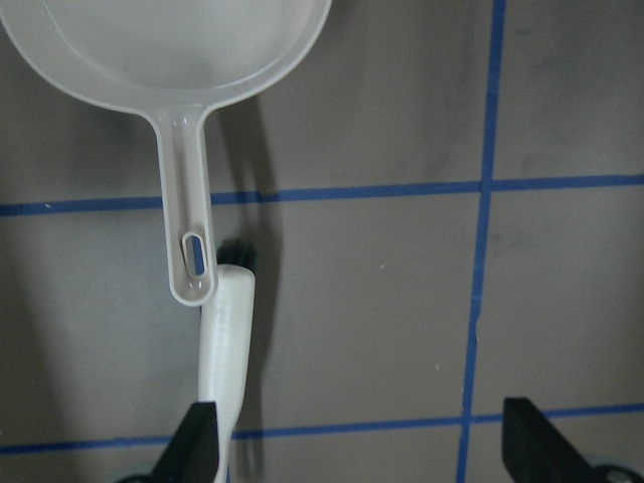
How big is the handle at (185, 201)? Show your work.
True size ≈ 12.6 cm
Edges: (178, 112), (194, 305)
Apparent size = √((194 - 178)² + (305 - 112)²) = 194 px
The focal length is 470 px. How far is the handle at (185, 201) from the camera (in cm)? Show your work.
Distance = focal length · true size / apparent size = 470 · 12.6 / 194 = 30.5 cm
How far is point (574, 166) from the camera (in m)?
0.392
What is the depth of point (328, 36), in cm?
35.0
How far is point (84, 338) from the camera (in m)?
0.416
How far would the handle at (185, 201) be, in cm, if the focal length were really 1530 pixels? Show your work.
Distance = focal length · true size / apparent size = 1530 · 12.6 / 194 = 99.4 cm
